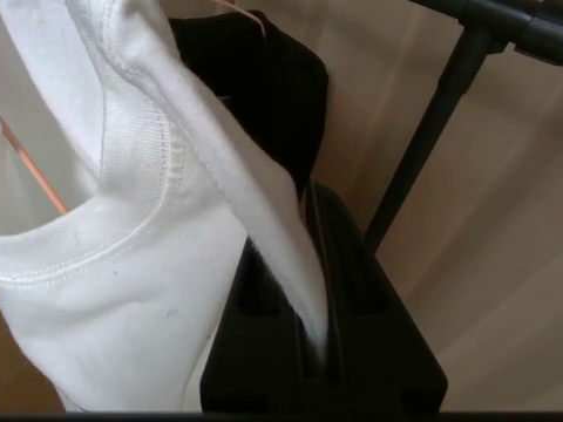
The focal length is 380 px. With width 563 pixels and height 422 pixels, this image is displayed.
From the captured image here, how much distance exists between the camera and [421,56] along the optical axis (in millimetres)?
538

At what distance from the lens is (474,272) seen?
2.187ft

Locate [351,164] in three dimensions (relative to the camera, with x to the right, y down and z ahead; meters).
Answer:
(0.133, -0.087, 0.726)

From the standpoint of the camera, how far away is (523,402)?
73.4 cm

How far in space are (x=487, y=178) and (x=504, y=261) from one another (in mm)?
148

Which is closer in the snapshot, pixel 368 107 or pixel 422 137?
pixel 422 137

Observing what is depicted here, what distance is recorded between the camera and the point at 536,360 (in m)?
0.670

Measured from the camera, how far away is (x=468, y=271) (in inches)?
26.54

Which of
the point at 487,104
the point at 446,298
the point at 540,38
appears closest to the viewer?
the point at 540,38

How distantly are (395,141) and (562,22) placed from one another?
0.405m

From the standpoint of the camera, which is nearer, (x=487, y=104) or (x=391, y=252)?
(x=487, y=104)

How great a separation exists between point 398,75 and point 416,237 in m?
0.299

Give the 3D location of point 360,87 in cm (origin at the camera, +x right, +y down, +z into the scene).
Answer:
(13.1, -20.3, 62.8)

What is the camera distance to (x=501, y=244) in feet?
2.001

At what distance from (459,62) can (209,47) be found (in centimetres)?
31.8

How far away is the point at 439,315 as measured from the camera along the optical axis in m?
0.768

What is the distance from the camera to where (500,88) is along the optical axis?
0.500m

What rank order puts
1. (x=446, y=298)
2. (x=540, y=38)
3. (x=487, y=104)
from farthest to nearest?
(x=446, y=298)
(x=487, y=104)
(x=540, y=38)

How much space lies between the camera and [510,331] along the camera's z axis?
2.214ft

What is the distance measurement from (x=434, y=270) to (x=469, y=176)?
0.213m

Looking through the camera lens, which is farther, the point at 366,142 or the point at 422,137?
the point at 366,142

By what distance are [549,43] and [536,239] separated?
42.1cm

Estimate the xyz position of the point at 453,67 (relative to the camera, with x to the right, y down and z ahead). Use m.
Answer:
(0.126, -0.105, 0.280)
